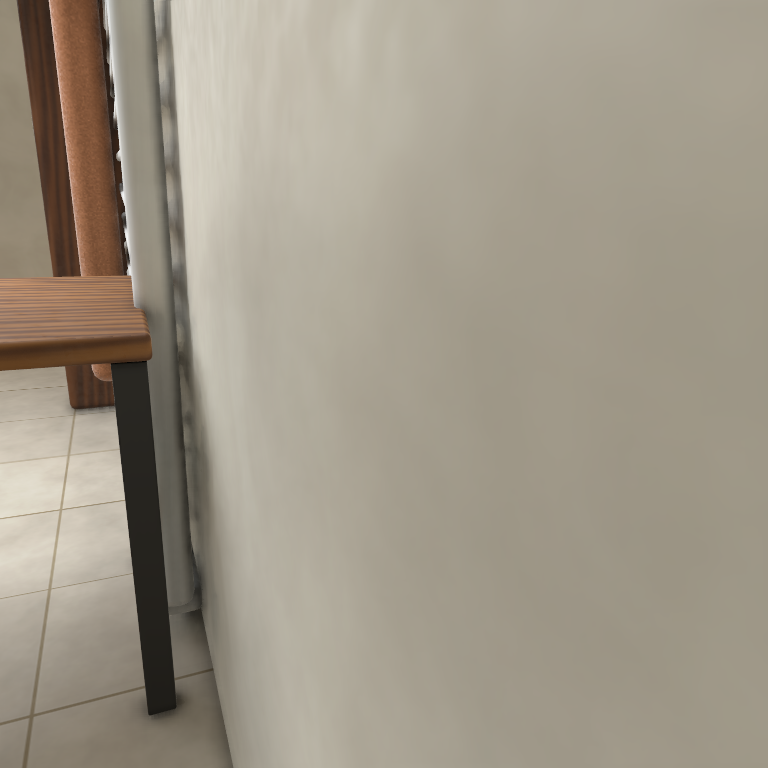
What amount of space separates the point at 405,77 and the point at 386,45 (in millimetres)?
27

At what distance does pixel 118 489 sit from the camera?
7.365 feet

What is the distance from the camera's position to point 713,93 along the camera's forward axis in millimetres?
130

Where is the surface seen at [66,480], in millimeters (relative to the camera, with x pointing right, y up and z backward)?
(-1184, -360, -2292)

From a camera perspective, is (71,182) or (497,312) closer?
(497,312)

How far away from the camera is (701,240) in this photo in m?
0.136

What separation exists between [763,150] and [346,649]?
1.270ft

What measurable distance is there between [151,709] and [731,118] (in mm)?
1528

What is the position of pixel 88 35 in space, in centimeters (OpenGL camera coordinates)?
(-92.4, 109.0, -192.1)

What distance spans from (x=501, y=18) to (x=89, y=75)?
2187mm

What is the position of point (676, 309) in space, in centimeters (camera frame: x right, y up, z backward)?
(6.8, 1.7, -14.3)

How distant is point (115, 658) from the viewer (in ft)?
4.857

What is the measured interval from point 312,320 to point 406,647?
21.8 cm

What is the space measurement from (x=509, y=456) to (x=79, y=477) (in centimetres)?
244.1

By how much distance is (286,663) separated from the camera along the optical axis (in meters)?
0.619

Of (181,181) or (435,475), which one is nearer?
(435,475)

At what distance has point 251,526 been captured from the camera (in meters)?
0.747

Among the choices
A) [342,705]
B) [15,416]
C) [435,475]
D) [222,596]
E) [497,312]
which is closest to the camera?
[497,312]

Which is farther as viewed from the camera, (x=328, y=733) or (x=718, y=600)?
(x=328, y=733)

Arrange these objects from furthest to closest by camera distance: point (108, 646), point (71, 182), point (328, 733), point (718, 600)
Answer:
point (71, 182)
point (108, 646)
point (328, 733)
point (718, 600)

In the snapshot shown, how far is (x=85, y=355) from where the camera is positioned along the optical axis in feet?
3.409

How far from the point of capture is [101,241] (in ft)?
6.931

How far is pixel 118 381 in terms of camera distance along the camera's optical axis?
108.3 cm
